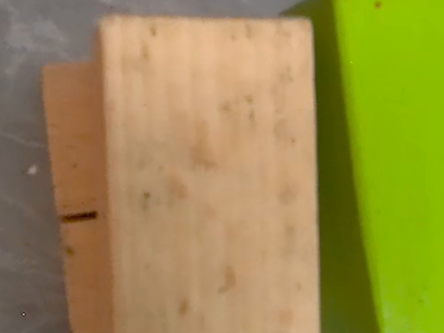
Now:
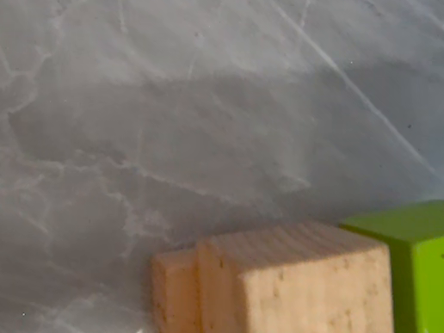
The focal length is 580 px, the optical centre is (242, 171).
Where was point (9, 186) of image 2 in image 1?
out of view
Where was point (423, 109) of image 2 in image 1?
out of view
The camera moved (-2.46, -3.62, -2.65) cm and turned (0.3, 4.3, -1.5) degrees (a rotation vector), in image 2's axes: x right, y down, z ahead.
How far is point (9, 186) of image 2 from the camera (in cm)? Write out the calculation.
Match in image 1: out of view, so can't triangulate
Estimated depth ≈ 12.3 cm
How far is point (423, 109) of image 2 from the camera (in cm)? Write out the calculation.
Match in image 1: out of view, so can't triangulate
Estimated depth ≈ 16.1 cm
